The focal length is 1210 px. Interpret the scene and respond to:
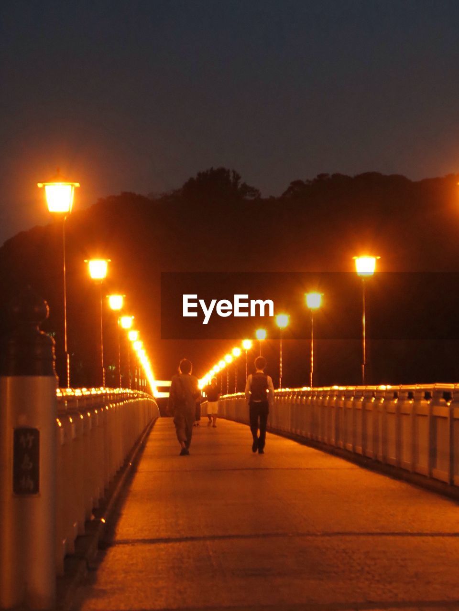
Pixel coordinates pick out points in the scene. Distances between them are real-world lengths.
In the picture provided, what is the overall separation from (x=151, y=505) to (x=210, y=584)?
5.37m

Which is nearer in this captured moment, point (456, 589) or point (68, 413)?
point (456, 589)

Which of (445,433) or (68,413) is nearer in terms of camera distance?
(68,413)

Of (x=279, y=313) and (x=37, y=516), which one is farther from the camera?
(x=279, y=313)

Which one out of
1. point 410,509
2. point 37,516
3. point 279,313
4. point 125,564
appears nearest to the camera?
point 37,516

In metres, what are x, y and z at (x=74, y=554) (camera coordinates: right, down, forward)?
(-1.07, 1.73, 8.38)

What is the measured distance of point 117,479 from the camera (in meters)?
15.6

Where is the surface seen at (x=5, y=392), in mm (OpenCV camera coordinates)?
(-1171, 456, 6324)

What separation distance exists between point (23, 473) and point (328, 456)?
16.0 m

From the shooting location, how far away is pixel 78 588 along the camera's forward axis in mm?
7617

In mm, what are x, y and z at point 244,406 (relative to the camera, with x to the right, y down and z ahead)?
(677, 4570, 54406)

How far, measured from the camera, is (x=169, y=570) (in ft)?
27.2

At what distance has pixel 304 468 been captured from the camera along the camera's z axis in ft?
60.6

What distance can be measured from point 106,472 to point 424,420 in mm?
4234

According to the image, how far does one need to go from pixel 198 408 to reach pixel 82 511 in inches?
1604

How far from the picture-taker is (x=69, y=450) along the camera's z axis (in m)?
8.46

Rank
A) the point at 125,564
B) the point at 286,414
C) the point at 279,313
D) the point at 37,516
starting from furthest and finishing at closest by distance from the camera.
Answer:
the point at 279,313, the point at 286,414, the point at 125,564, the point at 37,516

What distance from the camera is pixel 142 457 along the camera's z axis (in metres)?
23.0

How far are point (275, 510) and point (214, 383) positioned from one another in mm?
37048

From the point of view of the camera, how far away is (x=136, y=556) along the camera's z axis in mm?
9070

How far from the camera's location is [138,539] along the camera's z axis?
399 inches

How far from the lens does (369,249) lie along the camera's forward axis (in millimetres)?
40781

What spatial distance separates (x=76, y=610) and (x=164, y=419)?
70549 millimetres
